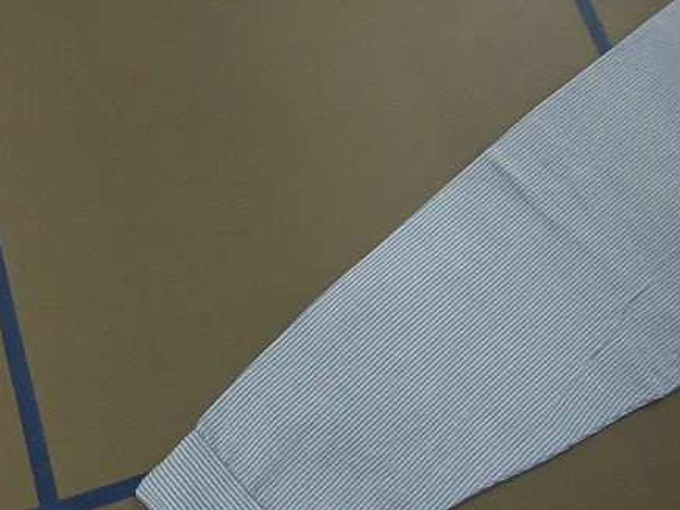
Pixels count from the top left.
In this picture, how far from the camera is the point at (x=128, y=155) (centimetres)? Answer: 43.2 cm.
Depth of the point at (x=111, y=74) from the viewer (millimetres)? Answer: 447 mm.
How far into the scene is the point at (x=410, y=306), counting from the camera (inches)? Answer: 16.3 in.
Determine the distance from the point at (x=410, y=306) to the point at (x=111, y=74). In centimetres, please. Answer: 23.0 cm.
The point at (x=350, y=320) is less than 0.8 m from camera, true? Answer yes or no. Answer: Yes.
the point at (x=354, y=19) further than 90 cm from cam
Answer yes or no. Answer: No.
